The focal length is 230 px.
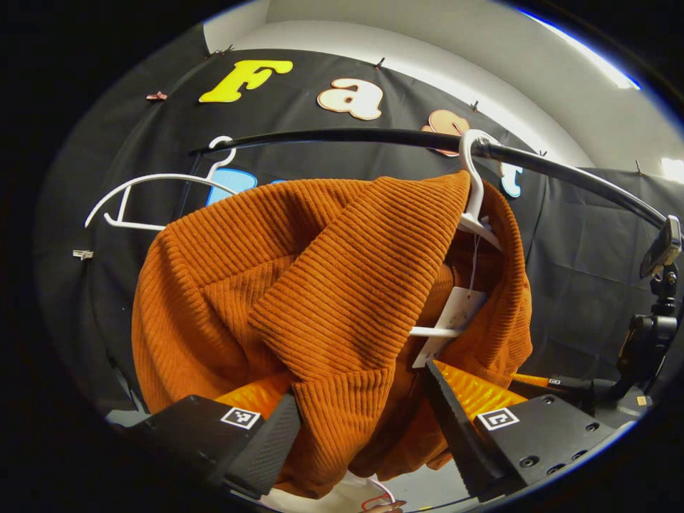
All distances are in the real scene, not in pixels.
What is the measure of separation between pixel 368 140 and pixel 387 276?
168 mm

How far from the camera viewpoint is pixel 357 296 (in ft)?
0.340

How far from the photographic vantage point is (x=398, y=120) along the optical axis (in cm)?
68.4

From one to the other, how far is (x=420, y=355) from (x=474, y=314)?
2.46 inches

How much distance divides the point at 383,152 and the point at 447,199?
68.7 cm

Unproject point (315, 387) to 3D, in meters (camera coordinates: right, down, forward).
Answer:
(-0.015, 0.070, 0.092)

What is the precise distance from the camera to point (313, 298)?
9.9cm

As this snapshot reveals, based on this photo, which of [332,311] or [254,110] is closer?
[332,311]

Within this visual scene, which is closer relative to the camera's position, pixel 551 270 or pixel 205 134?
pixel 205 134

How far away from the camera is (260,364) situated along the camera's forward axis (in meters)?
0.116

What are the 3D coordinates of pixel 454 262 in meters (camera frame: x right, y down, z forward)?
(0.091, 0.005, 0.169)

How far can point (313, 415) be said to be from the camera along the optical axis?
89 millimetres

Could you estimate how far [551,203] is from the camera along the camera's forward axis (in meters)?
0.755

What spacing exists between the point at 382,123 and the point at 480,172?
0.445m

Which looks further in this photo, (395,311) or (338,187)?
(338,187)

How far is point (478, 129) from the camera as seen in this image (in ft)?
2.426

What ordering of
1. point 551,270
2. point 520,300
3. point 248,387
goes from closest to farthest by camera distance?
point 248,387, point 520,300, point 551,270

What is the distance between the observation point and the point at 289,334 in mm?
93

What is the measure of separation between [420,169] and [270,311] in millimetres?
790

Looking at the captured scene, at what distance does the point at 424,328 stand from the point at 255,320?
127mm

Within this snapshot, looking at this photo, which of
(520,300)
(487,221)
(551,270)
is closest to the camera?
(520,300)

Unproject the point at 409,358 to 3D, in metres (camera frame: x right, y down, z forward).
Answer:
(0.055, 0.100, 0.172)

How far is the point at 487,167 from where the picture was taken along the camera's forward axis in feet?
2.416
